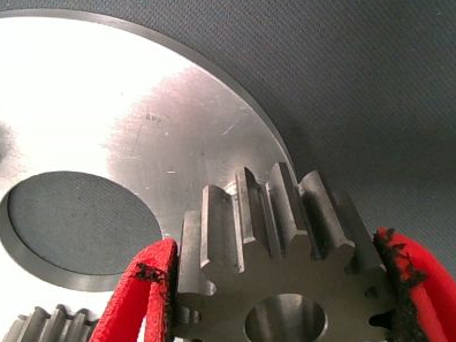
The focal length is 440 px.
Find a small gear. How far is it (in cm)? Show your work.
Pixel: (283, 283)
Opposite edges: (179, 279), (387, 279)
Apparent size = 387 − 179 = 208 px
Actual size ≈ 3.8 cm
Depth = focal length × actual size ÷ apparent size = 440 × 3.8 ÷ 208 = 8.0 cm
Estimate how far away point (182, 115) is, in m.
0.117
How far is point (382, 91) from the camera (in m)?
0.121
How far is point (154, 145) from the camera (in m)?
0.121
